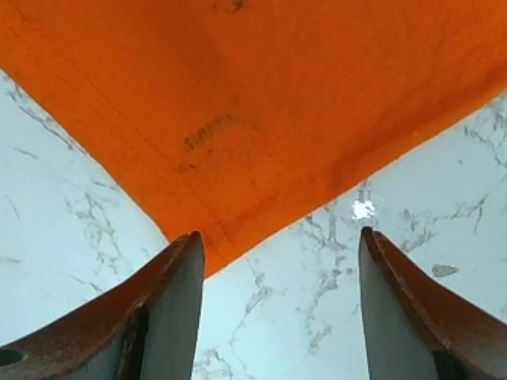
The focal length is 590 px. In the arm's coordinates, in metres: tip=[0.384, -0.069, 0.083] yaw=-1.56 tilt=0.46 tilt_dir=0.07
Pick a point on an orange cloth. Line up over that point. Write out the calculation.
Orange cloth: at (251, 0)
Spot straight below the gripper: (285, 147)
Gap right in the image ~ -0.011 m
Gap up in the image ~ 0.051 m
Image right, in the arm's axes = (cos(yaw), sin(yaw)) = (cos(-1.56), sin(-1.56)) = (0.011, -1.000)
Image up, in the arm's axes = (-sin(yaw), cos(yaw)) = (1.000, 0.011)
Move = gap right * image right + gap up * image up = -0.011 * (0.011, -1.000) + 0.051 * (1.000, 0.011) = (0.051, 0.012) m
Goal = tip + move = (0.384, -0.069) + (0.051, 0.012) = (0.435, -0.057) m
Distance to move = sqrt(0.051**2 + 0.012**2) = 0.052 m
Lined up to begin with (within 0.02 m)? 0.052 >= 0.02, so no
